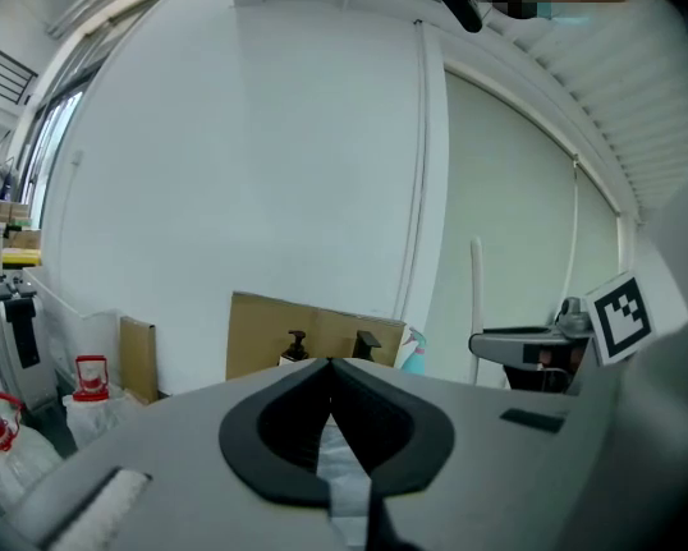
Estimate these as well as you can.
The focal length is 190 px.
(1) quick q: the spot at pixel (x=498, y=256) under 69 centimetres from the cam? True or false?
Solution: false
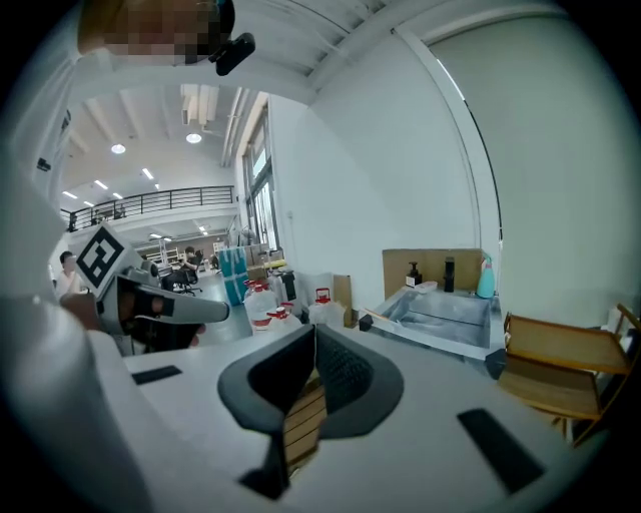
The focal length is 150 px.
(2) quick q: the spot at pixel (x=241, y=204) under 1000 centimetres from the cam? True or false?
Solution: true
